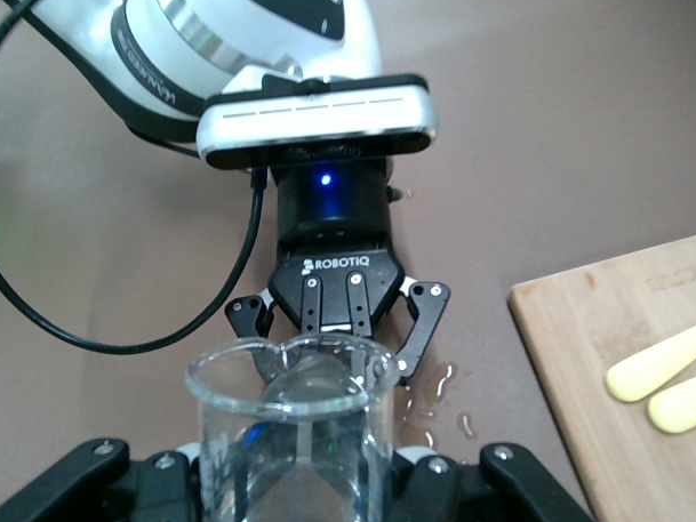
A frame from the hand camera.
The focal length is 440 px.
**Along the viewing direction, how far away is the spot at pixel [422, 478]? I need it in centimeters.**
10.2 cm

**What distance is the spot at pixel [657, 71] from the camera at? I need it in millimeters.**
396 mm

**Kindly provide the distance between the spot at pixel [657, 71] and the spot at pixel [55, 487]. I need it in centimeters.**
50.5 cm

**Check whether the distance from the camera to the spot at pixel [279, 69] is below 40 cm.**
Yes

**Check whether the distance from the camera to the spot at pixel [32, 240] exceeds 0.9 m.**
No

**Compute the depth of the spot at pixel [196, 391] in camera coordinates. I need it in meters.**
0.112 m

